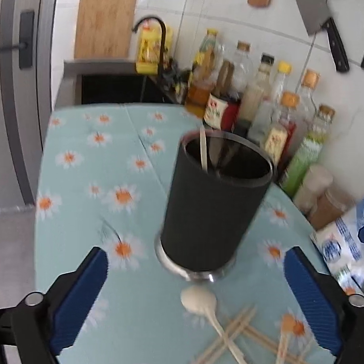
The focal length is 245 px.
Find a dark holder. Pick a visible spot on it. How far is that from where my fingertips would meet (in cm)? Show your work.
Where the fingertips would meet: at (197, 248), depth ~ 13.1 cm
Dark holder: at (216, 209), depth ~ 23.3 cm
Ahead = object depth - fingertip depth = 23.3 - 13.1 = 10.2 cm
Right of the fingertips ~ 1.8 cm
Down from the fingertips ~ -1.1 cm
Straight-line distance = sqrt(ahead**2 + right**2 + down**2) = sqrt(10.2**2 + 1.8**2 + (-1.1)**2) = 10.4 cm
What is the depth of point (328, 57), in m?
0.406
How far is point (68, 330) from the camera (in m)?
0.064
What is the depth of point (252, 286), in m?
0.312
